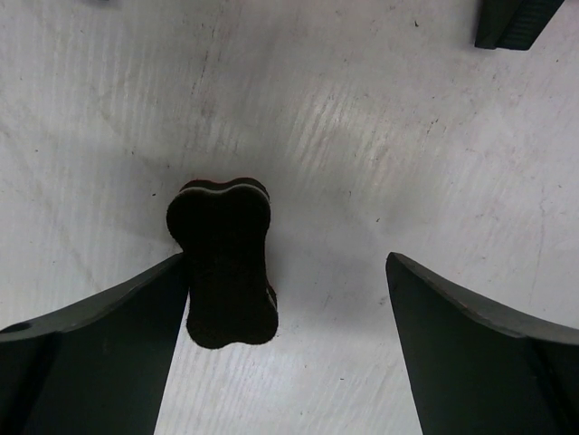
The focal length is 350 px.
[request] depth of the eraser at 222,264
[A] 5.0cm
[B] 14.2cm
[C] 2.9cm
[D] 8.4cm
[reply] [B] 14.2cm
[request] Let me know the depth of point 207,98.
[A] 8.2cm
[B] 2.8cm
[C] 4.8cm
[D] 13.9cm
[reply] [D] 13.9cm
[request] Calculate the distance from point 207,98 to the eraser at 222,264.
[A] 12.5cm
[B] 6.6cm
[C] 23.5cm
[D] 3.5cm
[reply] [B] 6.6cm
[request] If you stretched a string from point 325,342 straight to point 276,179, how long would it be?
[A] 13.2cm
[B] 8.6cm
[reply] [B] 8.6cm
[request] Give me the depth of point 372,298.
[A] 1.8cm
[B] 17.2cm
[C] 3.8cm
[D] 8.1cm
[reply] [B] 17.2cm
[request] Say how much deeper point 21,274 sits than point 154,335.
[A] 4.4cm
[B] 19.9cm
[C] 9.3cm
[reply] [A] 4.4cm
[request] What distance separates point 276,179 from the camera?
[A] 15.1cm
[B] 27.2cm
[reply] [A] 15.1cm
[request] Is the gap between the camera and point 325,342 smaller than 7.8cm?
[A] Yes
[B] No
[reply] [B] No
